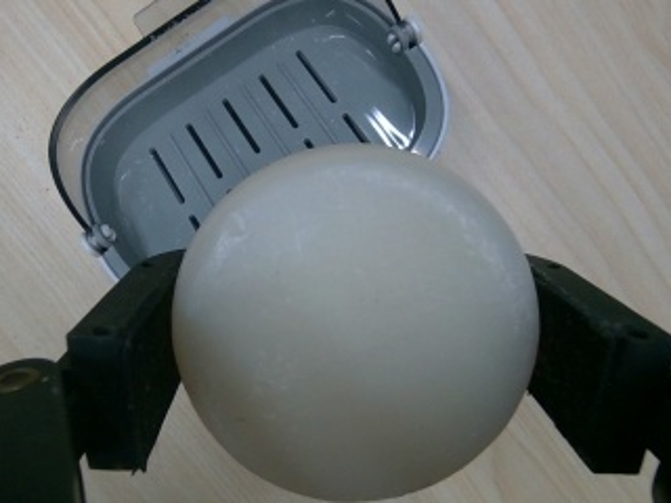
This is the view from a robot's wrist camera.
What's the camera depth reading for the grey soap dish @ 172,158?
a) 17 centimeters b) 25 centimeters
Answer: a
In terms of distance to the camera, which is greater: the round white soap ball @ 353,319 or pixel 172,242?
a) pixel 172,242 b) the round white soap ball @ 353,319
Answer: a
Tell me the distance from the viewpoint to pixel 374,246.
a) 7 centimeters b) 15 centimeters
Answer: a
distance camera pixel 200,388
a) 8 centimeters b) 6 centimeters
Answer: a
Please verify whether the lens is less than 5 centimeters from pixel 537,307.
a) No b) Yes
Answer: a
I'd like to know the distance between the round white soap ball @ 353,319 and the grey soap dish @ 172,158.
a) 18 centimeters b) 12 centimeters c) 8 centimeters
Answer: b
